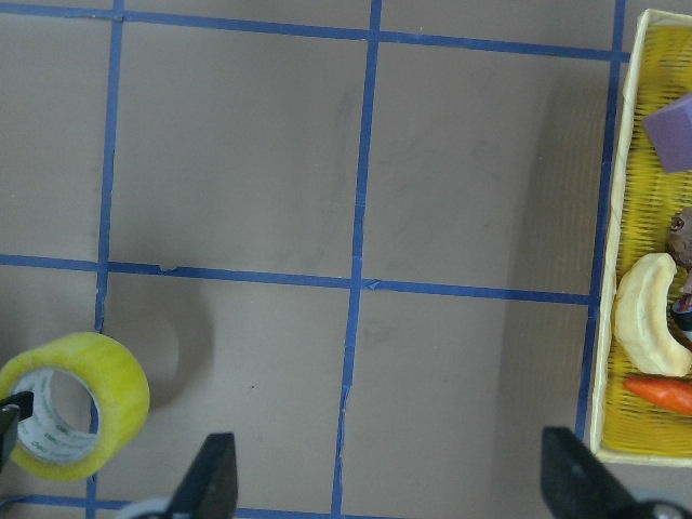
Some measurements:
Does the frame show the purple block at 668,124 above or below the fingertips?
above
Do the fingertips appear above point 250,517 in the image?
yes
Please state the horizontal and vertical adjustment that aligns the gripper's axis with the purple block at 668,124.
right: 26.9 centimeters, up: 14.8 centimeters
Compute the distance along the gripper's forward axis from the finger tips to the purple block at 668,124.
30.2 centimeters
